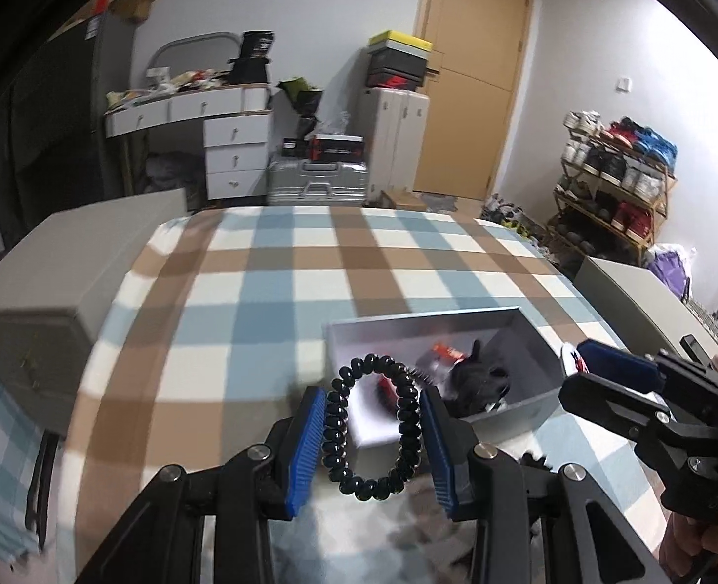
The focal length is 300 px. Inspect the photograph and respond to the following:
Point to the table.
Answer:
(283,289)

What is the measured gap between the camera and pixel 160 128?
4.768ft

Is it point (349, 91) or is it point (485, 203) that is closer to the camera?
point (349, 91)

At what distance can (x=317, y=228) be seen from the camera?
19.10 inches

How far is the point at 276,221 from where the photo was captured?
0.491 m

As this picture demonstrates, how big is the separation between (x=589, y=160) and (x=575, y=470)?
1673 millimetres

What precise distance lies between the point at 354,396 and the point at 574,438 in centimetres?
21.4

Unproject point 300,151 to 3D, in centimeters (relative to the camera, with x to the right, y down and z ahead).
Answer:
(-28.9, -69.4, 136.5)

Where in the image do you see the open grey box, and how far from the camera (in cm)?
(520, 405), 16.5 cm

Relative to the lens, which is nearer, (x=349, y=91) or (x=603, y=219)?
(x=603, y=219)

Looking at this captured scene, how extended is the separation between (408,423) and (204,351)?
216 mm

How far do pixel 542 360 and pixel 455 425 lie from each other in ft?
0.619

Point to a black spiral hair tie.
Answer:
[342,423]

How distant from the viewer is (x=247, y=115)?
1.283 m

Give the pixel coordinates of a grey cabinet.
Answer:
(51, 299)

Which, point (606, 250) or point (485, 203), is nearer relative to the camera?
point (606, 250)

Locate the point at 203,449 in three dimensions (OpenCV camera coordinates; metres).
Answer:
(-0.114, 0.110, 0.177)

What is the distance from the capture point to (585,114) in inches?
42.41

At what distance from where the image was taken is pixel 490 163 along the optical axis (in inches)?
85.52

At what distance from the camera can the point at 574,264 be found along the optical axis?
1.372m

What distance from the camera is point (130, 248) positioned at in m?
0.323
